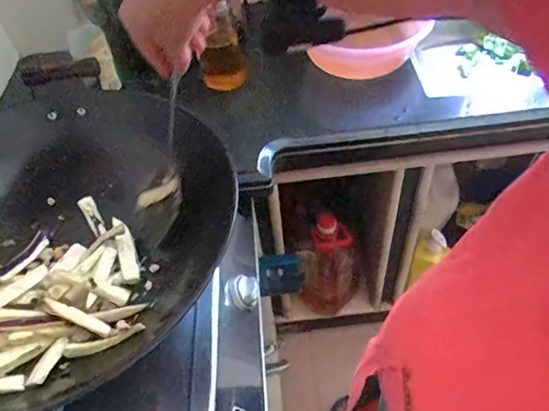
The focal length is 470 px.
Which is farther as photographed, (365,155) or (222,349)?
(222,349)

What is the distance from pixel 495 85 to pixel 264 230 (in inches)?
26.25

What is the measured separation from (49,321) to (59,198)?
222mm

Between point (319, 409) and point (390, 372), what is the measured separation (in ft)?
3.602

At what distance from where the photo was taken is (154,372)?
52.7cm

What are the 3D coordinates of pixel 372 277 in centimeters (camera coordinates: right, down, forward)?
(25.8, 18.9, 123.4)

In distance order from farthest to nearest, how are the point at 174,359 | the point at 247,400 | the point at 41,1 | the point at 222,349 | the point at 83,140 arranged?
the point at 222,349
the point at 41,1
the point at 83,140
the point at 247,400
the point at 174,359

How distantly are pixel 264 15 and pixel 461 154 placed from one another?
1.464 feet

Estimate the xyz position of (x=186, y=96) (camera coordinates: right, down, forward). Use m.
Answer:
(-0.179, -0.222, 0.948)

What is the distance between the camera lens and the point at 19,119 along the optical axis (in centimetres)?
66.3

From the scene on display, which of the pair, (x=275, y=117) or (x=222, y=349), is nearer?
(x=275, y=117)

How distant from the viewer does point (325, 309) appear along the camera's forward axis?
4.269 ft

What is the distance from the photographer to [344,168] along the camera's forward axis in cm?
89.8

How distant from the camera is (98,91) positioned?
691 millimetres

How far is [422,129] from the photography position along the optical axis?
31.84 inches

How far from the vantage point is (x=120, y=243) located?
0.598m

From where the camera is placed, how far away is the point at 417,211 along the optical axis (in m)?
1.107

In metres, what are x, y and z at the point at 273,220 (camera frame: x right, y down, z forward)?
(-0.003, 0.033, 1.007)

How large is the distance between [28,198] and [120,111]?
180 millimetres

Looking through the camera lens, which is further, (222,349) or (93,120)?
(222,349)

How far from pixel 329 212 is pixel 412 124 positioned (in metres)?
0.368

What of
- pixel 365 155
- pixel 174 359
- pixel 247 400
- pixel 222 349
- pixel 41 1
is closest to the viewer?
pixel 174 359

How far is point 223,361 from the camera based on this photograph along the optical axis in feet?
4.261
